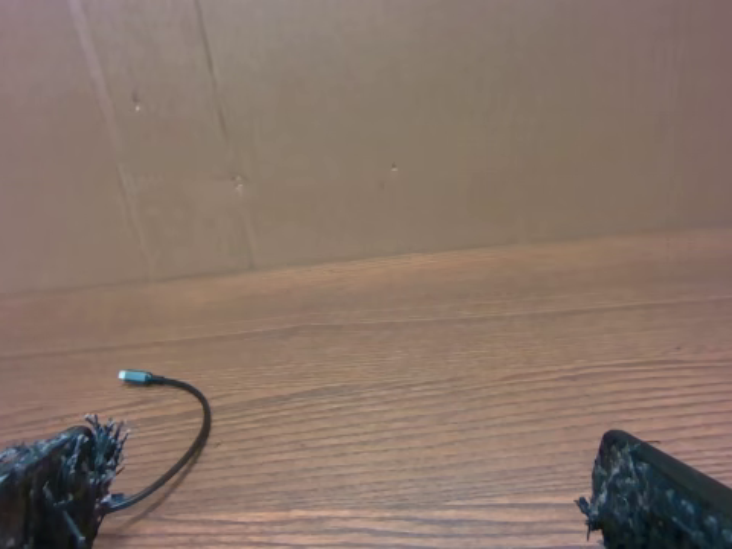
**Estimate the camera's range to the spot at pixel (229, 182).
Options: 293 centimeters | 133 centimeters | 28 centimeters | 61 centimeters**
61 centimeters

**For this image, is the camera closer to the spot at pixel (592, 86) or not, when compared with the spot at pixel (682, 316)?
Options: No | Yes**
No

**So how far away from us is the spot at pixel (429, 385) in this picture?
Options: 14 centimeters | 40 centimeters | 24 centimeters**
40 centimeters

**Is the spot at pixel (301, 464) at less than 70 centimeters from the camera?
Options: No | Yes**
Yes

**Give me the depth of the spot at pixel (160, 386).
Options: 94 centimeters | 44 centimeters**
44 centimeters

